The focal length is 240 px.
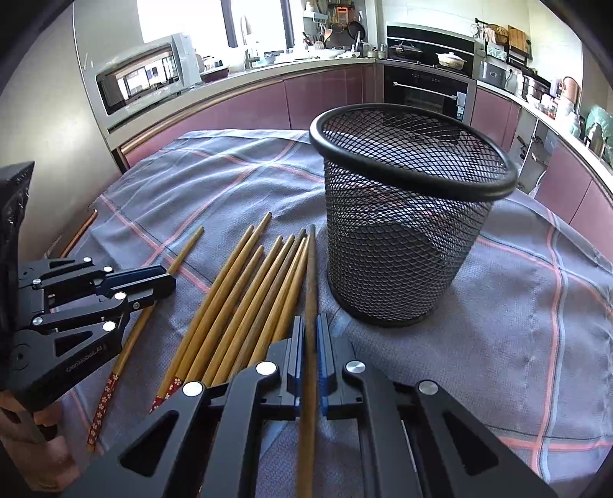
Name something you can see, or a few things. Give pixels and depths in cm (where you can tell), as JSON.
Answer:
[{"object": "black mesh cup", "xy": [402, 214]}, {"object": "darker chopstick", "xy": [311, 268], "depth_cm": 15.6}, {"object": "microwave", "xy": [142, 78]}]

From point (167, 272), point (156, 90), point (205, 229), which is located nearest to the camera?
point (167, 272)

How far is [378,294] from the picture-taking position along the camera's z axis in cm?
11.2

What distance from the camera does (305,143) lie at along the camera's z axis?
27.2 centimetres

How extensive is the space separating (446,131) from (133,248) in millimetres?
277

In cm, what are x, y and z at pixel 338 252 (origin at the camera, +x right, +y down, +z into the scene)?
(1.5, -0.6, 11.5)

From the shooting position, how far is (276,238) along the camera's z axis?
180 mm

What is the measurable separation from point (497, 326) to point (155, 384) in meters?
0.227

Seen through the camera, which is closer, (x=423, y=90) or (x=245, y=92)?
(x=245, y=92)

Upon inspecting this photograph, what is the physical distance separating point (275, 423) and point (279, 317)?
0.061 metres

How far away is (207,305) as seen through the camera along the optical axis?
0.476ft

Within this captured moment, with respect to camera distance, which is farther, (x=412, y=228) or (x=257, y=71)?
(x=257, y=71)

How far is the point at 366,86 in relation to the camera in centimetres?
153.4

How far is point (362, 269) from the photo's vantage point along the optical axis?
105 millimetres

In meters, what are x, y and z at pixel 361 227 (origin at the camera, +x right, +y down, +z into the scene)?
(0.020, -0.014, 0.087)

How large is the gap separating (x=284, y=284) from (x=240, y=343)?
46 mm

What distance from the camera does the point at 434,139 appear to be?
10.0 centimetres

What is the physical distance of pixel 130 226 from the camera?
216 mm
